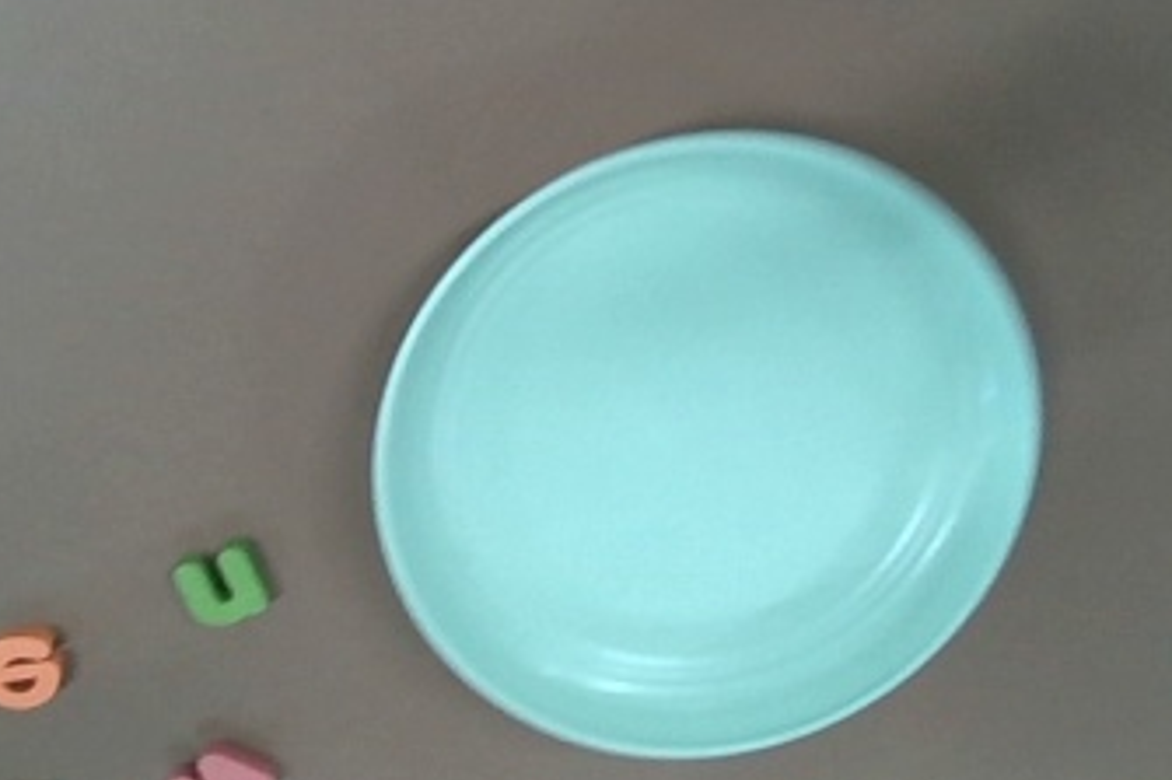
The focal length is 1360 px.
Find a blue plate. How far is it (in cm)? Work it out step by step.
Position in the image: (711, 431)
Endpoints: (376, 445), (1037, 445)
Apparent size = 1037 - 376 = 661 px
Physical size ~ 19.7 cm
Depth = focal length * physical size / apparent size = 1360 * 19.7 / 661 = 40.5 cm
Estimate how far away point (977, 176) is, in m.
0.404
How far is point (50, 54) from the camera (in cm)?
37.1
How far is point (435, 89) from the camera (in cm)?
38.2
